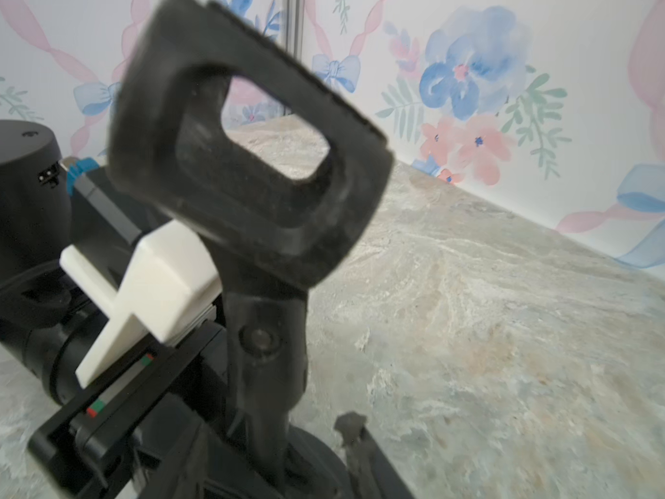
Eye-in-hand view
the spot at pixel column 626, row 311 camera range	38.0 cm
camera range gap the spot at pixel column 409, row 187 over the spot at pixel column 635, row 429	25.5 cm
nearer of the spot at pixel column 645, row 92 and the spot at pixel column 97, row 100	the spot at pixel column 645, row 92
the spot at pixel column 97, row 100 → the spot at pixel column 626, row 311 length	77.5 cm
